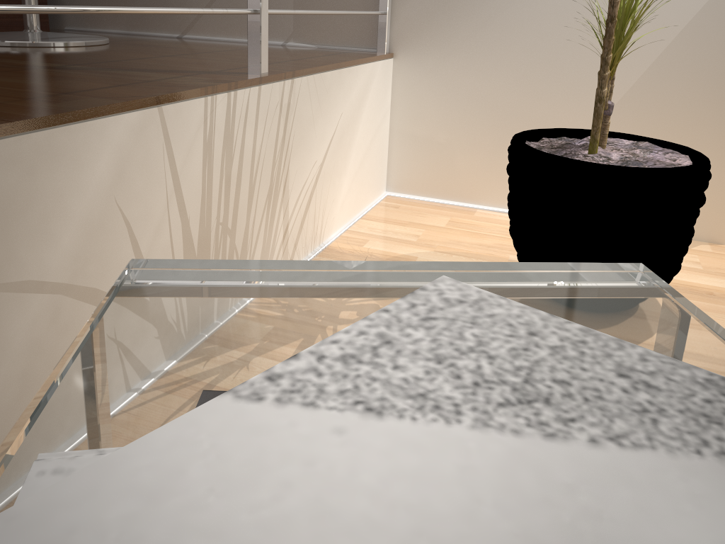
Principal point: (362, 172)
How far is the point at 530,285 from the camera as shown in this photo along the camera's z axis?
0.45 metres

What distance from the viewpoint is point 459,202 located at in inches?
75.8

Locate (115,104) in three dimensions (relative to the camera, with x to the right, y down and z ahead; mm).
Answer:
(-322, -89, 808)

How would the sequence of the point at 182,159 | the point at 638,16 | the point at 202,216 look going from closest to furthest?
the point at 182,159
the point at 202,216
the point at 638,16

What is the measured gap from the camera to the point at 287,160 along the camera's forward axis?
1304 millimetres

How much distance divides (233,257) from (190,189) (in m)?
0.21

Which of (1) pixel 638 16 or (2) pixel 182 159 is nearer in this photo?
(2) pixel 182 159

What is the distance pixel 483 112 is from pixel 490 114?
0.07 ft

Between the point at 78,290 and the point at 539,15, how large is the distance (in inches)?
54.8

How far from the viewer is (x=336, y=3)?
75.5 inches

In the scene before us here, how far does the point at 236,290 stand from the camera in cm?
42

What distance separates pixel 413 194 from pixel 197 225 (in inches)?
41.3

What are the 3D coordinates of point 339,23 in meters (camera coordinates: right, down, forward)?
(-0.07, -0.46, 1.93)

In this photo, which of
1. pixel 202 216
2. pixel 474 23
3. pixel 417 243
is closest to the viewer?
pixel 202 216

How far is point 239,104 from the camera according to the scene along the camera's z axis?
110cm

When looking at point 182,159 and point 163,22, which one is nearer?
point 182,159

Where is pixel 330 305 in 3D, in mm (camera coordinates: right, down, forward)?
(-21, 86, 402)

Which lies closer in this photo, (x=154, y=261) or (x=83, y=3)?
(x=154, y=261)

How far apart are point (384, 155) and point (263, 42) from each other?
84 centimetres

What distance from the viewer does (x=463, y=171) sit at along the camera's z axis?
1.90m

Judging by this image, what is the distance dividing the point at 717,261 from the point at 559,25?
2.42 ft

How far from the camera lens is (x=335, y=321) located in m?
0.38

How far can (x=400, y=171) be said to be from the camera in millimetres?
1973
